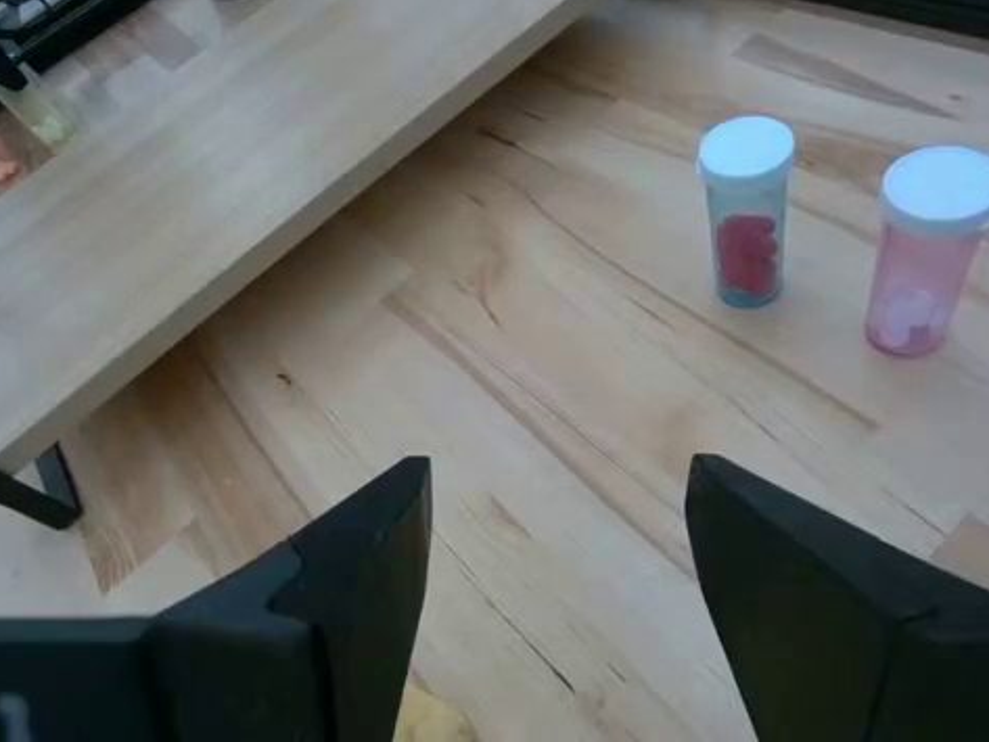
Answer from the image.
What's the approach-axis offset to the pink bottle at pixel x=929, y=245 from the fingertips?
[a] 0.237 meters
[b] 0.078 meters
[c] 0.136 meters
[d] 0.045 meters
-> b
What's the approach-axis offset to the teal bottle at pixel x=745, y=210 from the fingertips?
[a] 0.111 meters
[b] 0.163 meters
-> a
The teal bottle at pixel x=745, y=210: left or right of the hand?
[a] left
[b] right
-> b
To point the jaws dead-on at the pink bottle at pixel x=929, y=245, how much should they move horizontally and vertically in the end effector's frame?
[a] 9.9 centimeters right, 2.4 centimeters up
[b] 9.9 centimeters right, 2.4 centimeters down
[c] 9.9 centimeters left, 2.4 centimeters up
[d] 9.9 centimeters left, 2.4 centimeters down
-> a
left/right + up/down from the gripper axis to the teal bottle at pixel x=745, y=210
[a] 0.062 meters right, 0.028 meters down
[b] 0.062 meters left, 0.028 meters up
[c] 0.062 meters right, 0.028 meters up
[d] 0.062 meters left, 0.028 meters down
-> c
